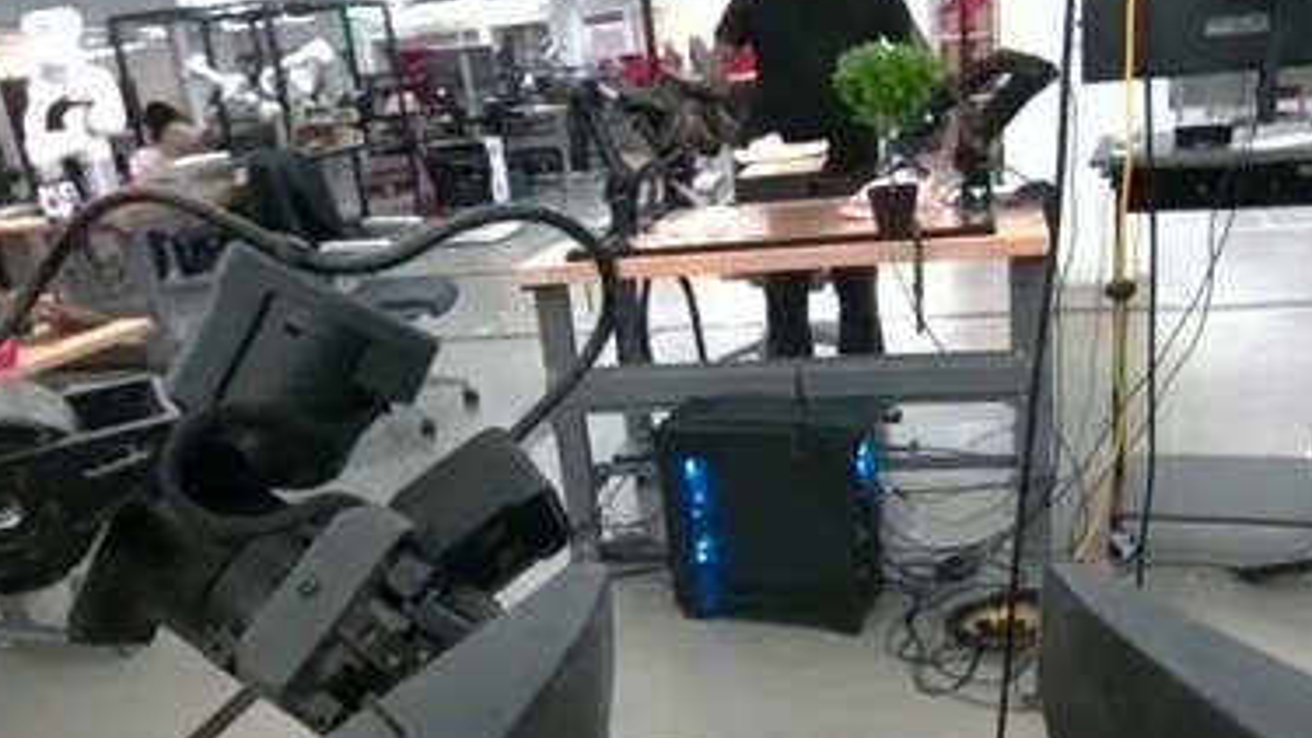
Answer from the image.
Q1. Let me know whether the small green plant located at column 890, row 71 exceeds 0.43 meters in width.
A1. no

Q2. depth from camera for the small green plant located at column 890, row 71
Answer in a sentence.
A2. From the lens, the small green plant located at column 890, row 71 is about 247.4 centimeters away.

